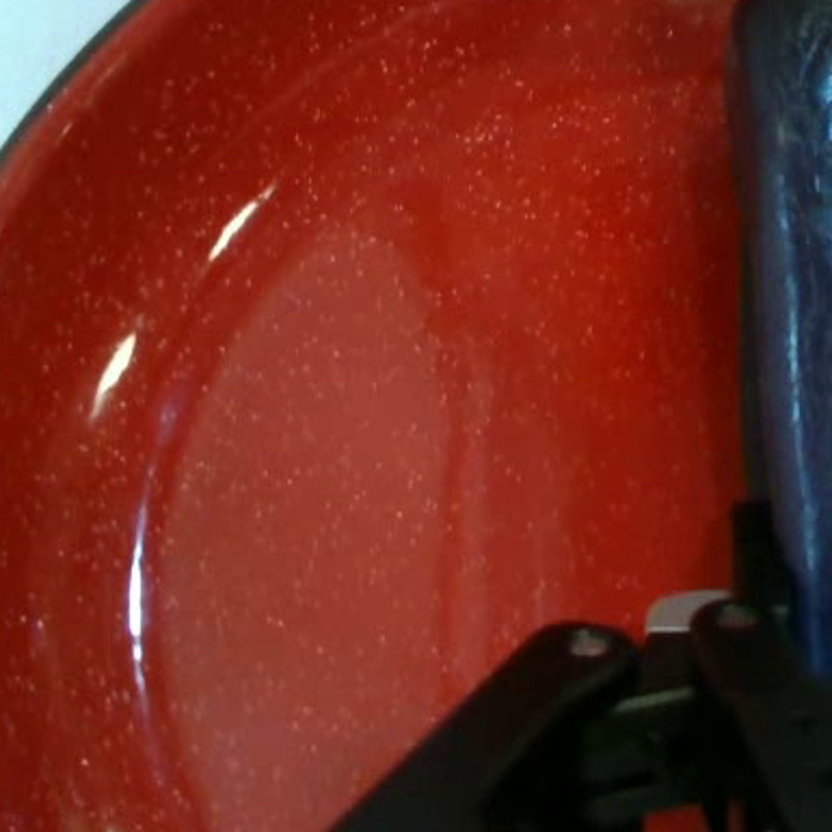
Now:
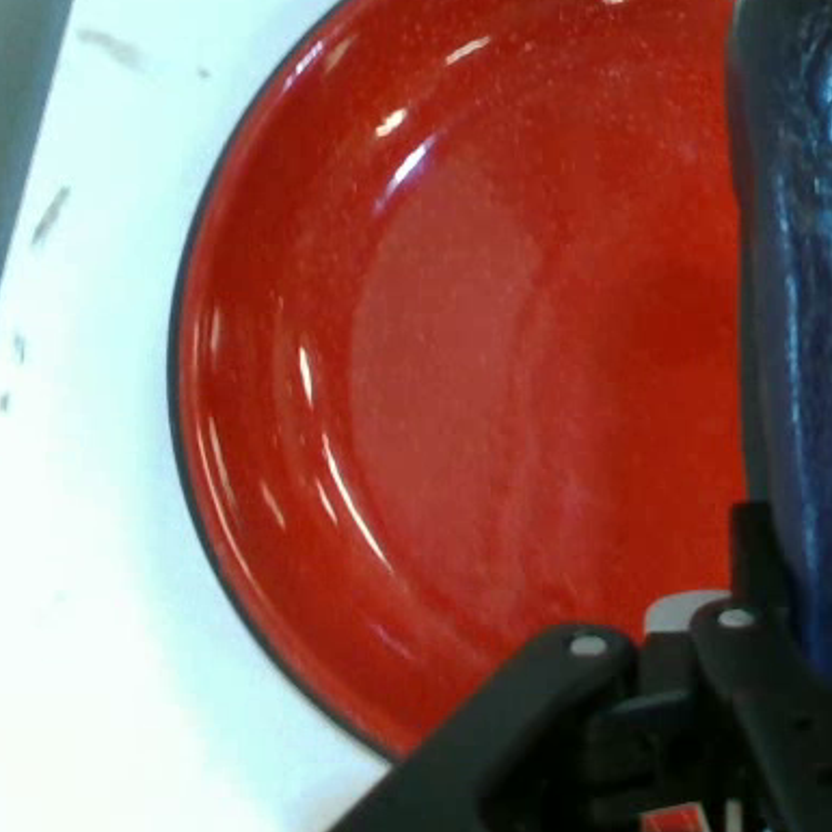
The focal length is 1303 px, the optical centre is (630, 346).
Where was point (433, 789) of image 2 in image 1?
on the gripper
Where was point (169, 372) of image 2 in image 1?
out of view
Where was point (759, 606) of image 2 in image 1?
on the gripper
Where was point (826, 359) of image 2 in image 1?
moved
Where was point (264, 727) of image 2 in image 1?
out of view
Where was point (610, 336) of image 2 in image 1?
[577, 565]
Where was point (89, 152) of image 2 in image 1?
out of view
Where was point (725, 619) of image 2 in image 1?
on the gripper
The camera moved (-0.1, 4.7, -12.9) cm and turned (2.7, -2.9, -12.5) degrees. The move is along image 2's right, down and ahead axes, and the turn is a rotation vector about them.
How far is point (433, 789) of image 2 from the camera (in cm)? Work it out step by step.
In image 1: it moves with the camera, so can't triangulate
Estimated depth ≈ 11.0 cm
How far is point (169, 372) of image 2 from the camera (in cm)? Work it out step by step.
In image 1: out of view, so can't triangulate
Estimated depth ≈ 32.0 cm
